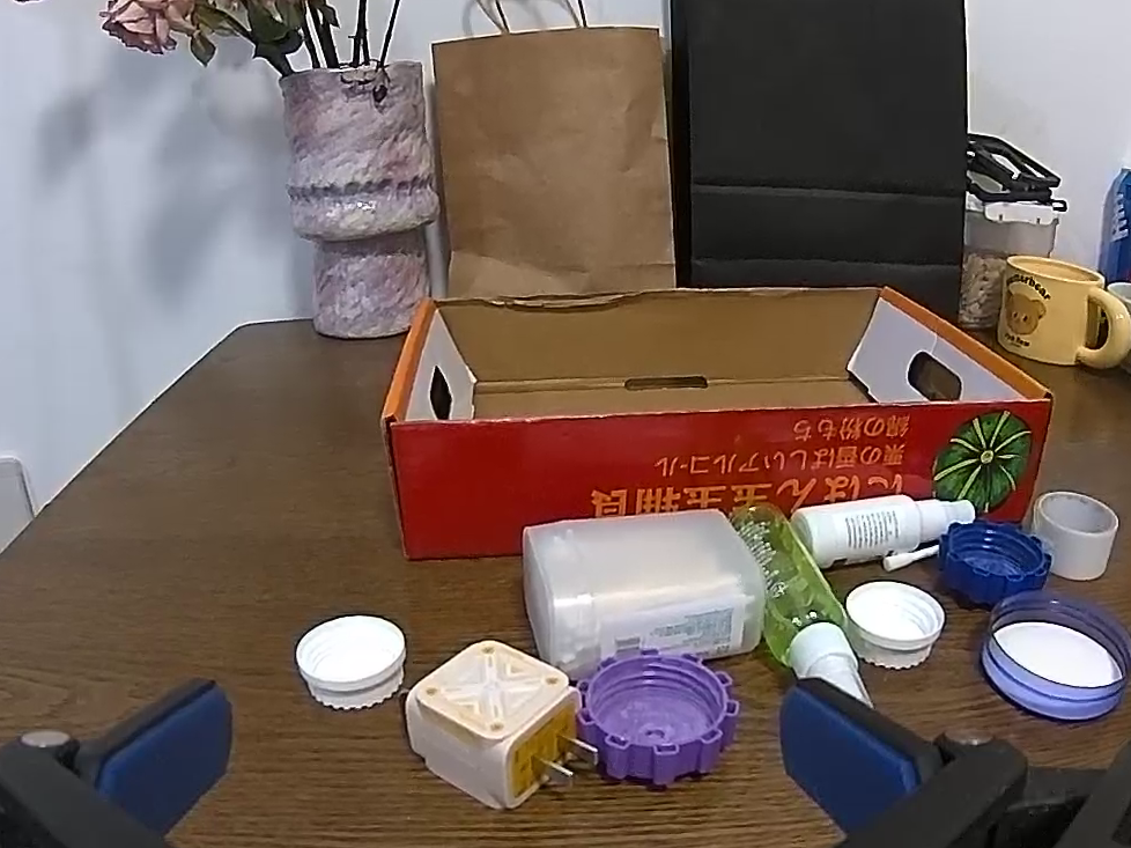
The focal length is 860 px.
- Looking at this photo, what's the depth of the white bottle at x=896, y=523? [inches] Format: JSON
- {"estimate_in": 14.5}
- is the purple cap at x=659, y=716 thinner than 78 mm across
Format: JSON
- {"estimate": true}
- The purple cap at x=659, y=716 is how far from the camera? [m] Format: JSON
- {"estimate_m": 0.278}
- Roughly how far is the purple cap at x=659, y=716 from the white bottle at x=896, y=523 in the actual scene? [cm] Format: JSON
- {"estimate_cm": 16.7}
